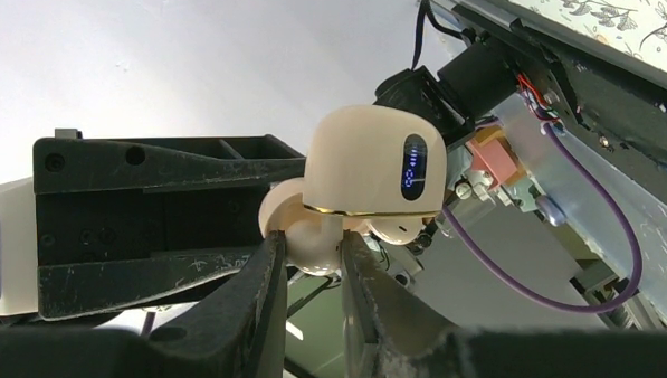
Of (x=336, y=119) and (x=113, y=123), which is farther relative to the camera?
(x=113, y=123)

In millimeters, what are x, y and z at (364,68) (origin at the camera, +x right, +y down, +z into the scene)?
(50, -197, 788)

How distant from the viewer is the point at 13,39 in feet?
2.140

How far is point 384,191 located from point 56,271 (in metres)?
0.136

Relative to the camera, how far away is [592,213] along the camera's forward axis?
65.2 cm

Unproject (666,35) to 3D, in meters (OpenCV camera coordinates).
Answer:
(0.155, -0.072, 0.226)

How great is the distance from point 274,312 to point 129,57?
717 millimetres

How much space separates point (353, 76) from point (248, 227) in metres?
0.608

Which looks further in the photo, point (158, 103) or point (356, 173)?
point (158, 103)

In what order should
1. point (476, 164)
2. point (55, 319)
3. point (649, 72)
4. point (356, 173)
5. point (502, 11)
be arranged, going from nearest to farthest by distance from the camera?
point (356, 173)
point (55, 319)
point (649, 72)
point (502, 11)
point (476, 164)

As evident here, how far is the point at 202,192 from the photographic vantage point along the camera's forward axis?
0.716 ft

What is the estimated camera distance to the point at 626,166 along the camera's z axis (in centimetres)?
38.4

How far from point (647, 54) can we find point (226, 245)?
23.4cm

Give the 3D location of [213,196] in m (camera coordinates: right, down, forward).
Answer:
(-0.055, 0.003, 0.220)

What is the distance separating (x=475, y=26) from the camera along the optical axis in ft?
1.600

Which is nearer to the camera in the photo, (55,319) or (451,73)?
(55,319)

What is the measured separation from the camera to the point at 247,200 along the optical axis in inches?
8.76

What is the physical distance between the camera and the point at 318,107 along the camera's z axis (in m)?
0.810

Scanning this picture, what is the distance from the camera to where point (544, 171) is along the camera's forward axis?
768mm

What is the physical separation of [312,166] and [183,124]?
69.5 centimetres

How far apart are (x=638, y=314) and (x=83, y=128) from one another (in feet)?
2.903

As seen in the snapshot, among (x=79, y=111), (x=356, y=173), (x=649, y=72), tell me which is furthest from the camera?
(x=79, y=111)

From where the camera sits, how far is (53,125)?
28.81 inches
